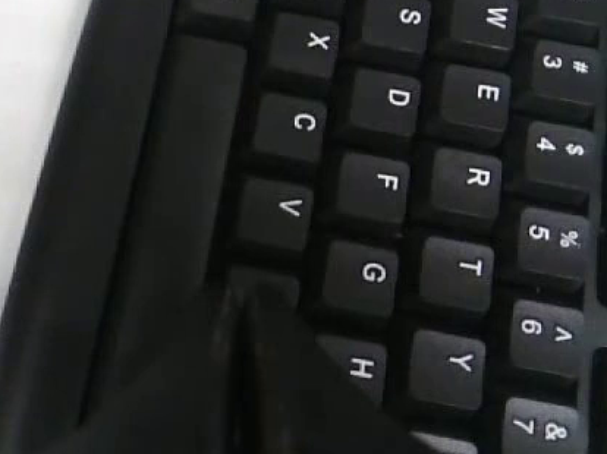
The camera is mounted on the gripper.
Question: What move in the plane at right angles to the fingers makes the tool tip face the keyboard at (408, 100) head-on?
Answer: right: 36 mm and up: 34 mm

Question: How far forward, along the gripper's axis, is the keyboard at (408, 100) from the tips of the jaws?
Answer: approximately 47 mm

